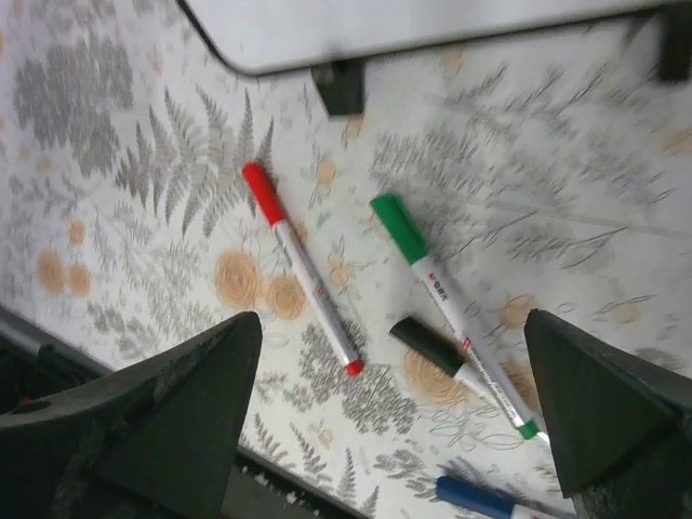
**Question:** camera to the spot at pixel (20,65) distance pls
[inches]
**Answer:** It's roughly 16.6 inches from the lens.

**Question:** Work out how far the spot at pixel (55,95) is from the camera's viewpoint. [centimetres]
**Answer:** I'd estimate 40.0 centimetres.

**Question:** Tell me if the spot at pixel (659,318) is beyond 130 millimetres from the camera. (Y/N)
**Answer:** Y

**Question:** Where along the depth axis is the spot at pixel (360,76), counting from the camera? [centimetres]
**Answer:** I'd say 25.1 centimetres.

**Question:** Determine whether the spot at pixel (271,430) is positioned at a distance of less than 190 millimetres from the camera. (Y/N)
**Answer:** N

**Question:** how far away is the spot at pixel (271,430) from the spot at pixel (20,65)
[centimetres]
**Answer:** Just about 37.0 centimetres.

